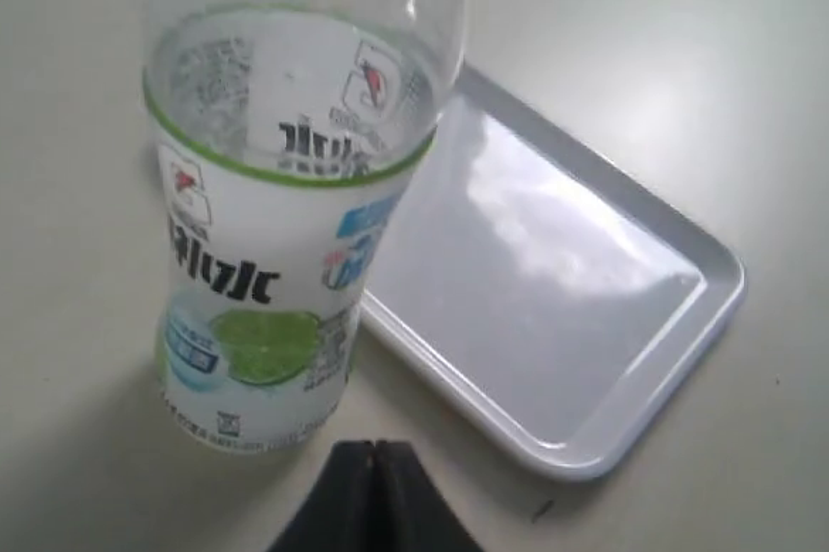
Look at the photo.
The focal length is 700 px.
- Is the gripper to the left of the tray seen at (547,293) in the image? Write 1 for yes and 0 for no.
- 1
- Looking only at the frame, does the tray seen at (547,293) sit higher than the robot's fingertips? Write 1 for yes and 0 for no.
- 1.
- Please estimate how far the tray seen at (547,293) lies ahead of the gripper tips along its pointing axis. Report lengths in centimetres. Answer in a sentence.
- The axial distance from the jaws to the tray seen at (547,293) is 21.0 cm.
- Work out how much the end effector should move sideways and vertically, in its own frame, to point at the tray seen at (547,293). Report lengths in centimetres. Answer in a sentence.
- To line the gripper up with the tray seen at (547,293) in its own frame, it should move 8.1 cm to the right and 3.7 cm down.
